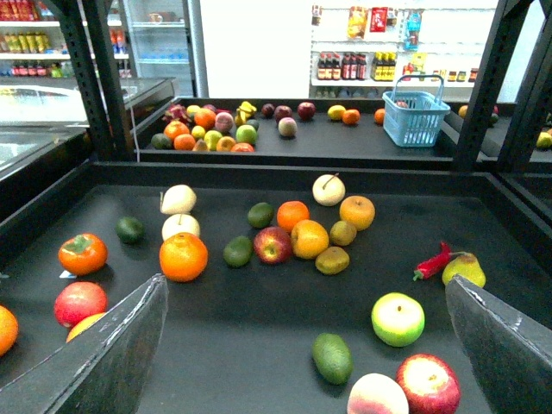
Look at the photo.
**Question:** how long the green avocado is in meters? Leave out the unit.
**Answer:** 0.074

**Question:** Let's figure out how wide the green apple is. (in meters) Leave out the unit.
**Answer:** 0.082

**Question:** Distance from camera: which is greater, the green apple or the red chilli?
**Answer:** red chilli

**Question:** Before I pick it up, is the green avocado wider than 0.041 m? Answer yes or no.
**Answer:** Yes

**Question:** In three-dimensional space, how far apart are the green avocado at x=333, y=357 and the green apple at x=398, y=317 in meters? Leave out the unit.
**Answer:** 0.124

